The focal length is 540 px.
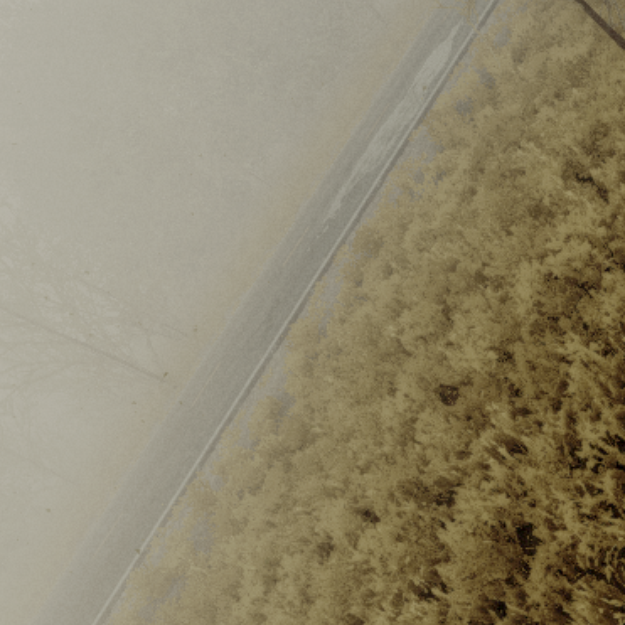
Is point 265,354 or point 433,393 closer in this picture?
point 433,393

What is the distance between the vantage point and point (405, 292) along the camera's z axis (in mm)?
8704

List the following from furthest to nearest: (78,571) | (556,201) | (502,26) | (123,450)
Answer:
(123,450), (78,571), (502,26), (556,201)

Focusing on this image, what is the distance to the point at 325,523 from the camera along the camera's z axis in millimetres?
7398

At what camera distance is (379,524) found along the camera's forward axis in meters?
5.62

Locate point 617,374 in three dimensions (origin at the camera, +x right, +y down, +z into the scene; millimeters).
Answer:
(2687, 541, 4562)

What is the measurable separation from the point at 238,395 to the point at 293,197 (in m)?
11.4

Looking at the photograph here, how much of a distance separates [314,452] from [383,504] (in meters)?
2.56

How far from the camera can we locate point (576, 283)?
5.72 metres

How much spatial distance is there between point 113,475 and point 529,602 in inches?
859

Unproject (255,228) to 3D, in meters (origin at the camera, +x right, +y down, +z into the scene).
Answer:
(-2.76, -4.37, 27.35)

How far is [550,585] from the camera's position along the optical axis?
4018 millimetres

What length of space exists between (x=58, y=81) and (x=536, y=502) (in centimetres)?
3375

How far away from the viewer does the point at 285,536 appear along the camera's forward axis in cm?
802

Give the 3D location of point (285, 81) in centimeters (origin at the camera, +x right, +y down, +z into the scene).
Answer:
(-160, -1412, 3157)

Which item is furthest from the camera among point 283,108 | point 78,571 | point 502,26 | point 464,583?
point 283,108

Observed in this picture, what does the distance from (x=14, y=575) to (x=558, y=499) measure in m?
34.8

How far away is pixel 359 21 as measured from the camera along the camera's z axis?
1177 inches

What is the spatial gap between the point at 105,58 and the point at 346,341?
27.7 metres

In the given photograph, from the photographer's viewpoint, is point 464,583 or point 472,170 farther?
point 472,170

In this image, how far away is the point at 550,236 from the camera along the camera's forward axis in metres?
5.40

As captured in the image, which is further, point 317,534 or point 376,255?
point 376,255

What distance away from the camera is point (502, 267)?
21.2ft
